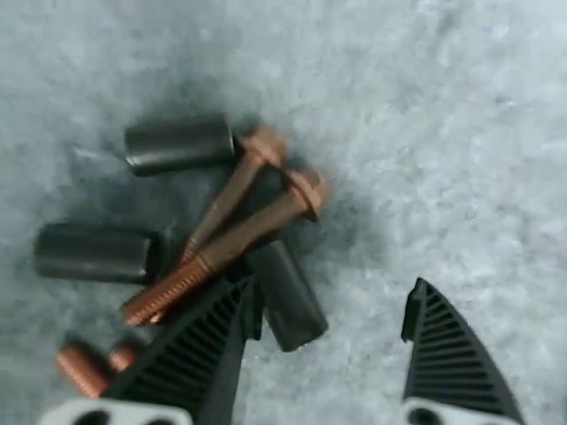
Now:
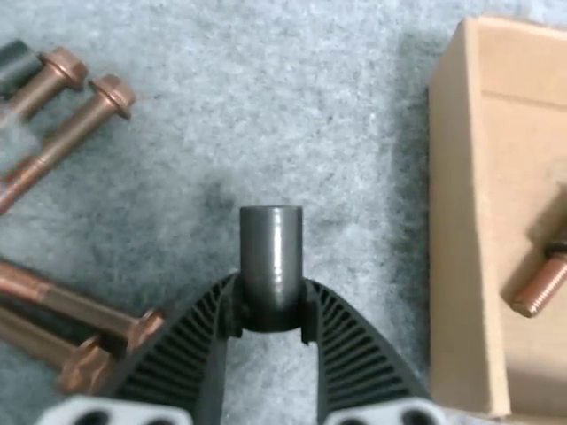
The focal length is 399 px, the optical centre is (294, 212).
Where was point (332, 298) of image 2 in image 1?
on the gripper
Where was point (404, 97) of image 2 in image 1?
out of view
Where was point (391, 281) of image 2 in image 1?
out of view
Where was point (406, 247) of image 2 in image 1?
out of view
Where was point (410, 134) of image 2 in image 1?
out of view
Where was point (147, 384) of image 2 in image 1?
on the gripper
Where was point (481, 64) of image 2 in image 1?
out of view
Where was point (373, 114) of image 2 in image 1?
out of view
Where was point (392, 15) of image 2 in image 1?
out of view
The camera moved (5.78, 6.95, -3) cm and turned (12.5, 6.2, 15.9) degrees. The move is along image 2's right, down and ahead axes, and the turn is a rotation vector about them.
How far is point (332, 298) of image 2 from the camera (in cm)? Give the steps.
In image 1: it moves with the camera, so can't triangulate
Depth ≈ 11.5 cm
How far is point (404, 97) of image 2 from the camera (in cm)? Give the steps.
In image 1: out of view, so can't triangulate
Depth ≈ 19.7 cm
